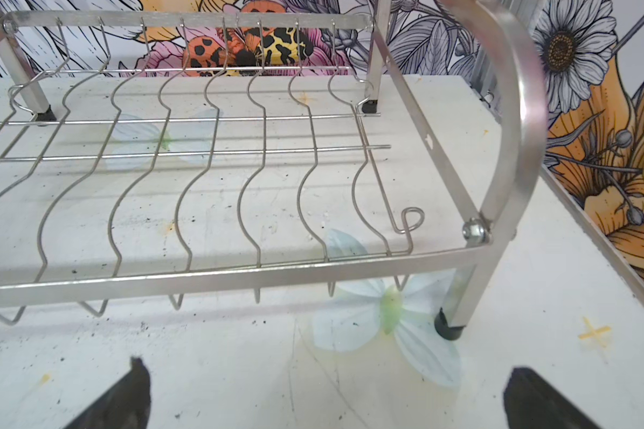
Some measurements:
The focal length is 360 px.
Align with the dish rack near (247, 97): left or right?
Left!
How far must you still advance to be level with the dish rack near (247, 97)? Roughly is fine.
Roughly 34 cm.
